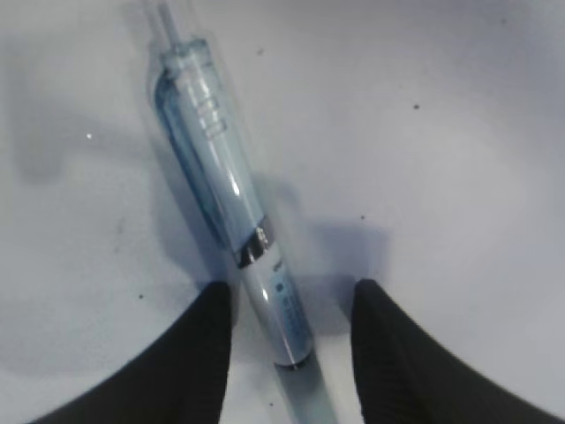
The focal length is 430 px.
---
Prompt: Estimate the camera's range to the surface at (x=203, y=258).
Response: Depth: 113 millimetres.

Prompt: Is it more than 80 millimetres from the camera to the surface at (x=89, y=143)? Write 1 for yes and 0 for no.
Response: 1

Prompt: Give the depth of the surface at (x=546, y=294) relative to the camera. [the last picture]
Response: 125 millimetres from the camera.

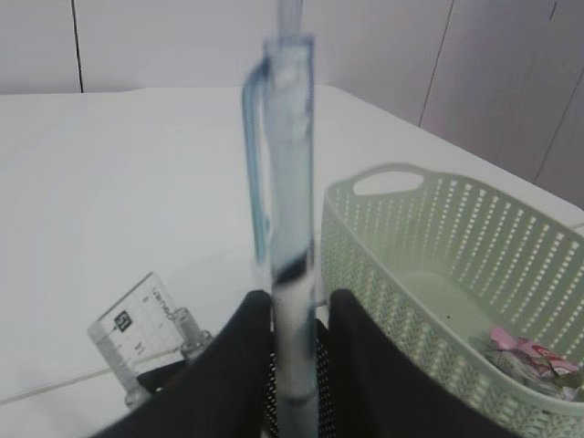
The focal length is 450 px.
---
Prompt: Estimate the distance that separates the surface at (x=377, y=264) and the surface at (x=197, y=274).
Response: Estimated: 167 millimetres.

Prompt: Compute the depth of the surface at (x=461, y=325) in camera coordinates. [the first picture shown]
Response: Approximately 126 millimetres.

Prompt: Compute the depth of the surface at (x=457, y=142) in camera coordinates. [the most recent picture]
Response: Estimated at 1271 millimetres.

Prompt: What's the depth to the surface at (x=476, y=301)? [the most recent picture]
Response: Around 368 millimetres.

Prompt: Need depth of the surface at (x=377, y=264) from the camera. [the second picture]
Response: 250 millimetres or so.

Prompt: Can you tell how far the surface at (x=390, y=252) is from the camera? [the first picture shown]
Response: 117 millimetres from the camera.

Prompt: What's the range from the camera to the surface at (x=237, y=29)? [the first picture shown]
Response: About 95 millimetres from the camera.

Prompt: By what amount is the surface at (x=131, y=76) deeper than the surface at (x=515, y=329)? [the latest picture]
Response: Something like 435 millimetres.

